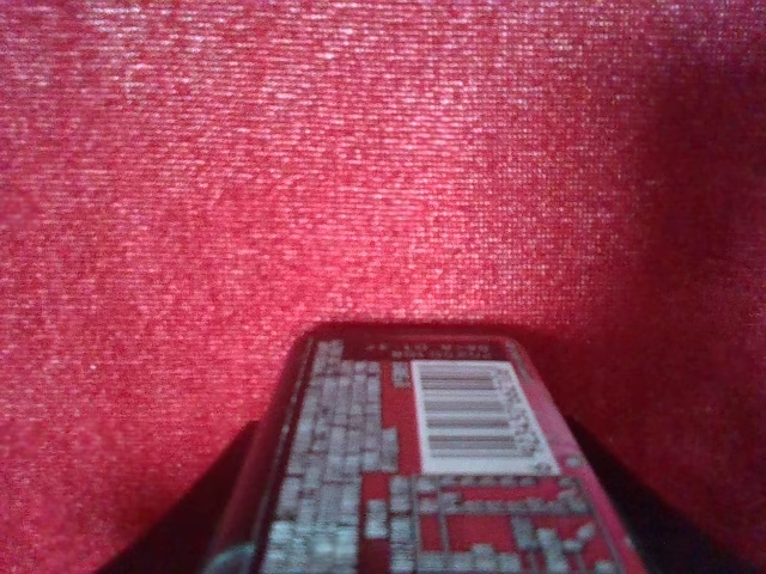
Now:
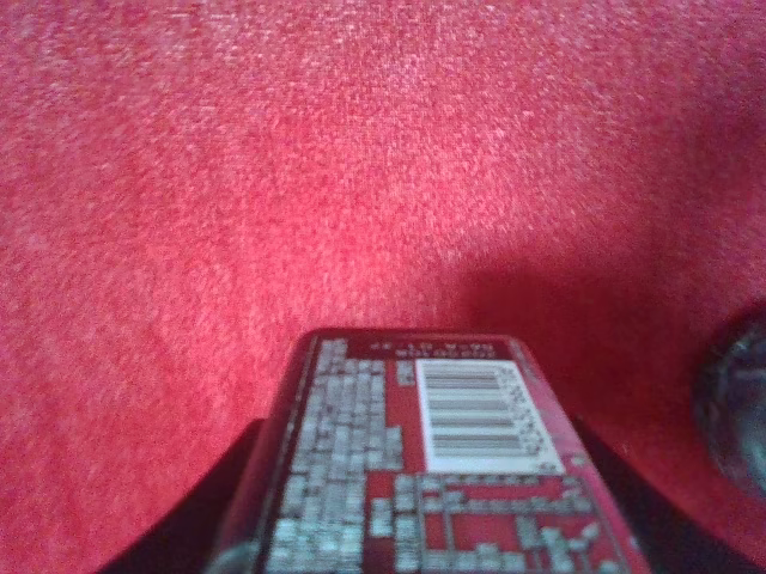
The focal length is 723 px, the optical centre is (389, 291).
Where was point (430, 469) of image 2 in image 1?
moved
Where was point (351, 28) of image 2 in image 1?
[348, 33]
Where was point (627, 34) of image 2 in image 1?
out of view
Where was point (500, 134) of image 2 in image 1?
[606, 218]
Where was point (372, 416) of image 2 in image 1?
moved
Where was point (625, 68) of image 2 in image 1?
out of view
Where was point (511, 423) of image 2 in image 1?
moved
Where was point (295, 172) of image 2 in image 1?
[249, 281]
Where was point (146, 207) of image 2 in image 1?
out of view
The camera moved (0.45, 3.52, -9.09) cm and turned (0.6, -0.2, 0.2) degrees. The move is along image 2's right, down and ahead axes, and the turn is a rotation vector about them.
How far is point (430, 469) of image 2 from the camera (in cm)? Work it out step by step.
Same point in image 1: it moved, so can't triangulate
Depth by eye ≈ 8.4 cm
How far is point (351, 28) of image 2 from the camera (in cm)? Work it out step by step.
Same point in image 1: (348, 33)
Lens distortion: small
Without the rotation = (348, 33) rotated by (-0.6, 0.2, -0.2) degrees = (350, 42)
Shift in y = 42 − 28 = 14 px
Pixels from centre = 42 − 291 = -249 px
Depth = (focal length × move down − pixels from centre × move ahead) / shift = (723 × 3.52 − (-249) × (-9.09)) / 14 = (2544.96 − 2263.41) / 14 = 281.55 / 14 = 20.1 cm
